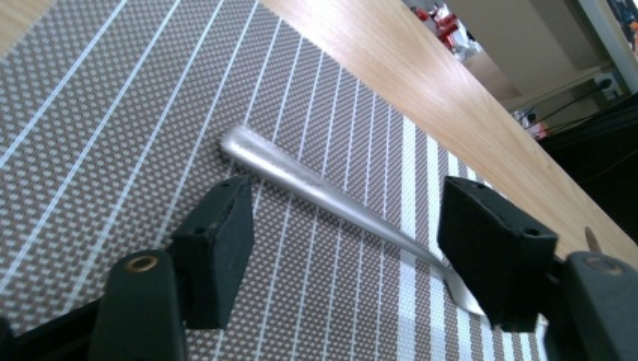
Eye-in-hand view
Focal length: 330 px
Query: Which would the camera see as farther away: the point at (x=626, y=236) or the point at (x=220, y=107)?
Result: point at (x=626, y=236)
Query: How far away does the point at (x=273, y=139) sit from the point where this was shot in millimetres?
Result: 128
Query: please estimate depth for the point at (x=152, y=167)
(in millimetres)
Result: 97
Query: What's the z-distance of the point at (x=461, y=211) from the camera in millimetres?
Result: 92
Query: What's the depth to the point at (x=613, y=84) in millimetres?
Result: 1470
